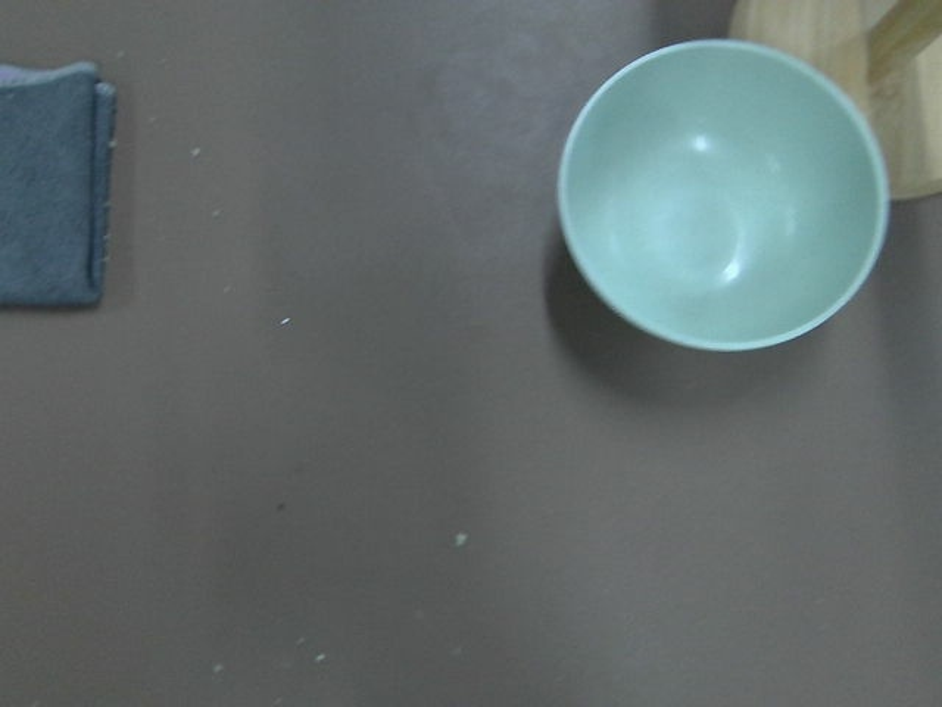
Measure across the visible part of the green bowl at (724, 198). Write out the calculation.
Real span: about 13.4 cm
Opposite edges: (562, 163), (884, 227)
Span in pixels = sqrt((884 - 562)^2 + (227 - 163)^2) = 328 px
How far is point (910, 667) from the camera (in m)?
0.314
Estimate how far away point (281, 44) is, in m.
0.358
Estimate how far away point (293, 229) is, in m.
0.348
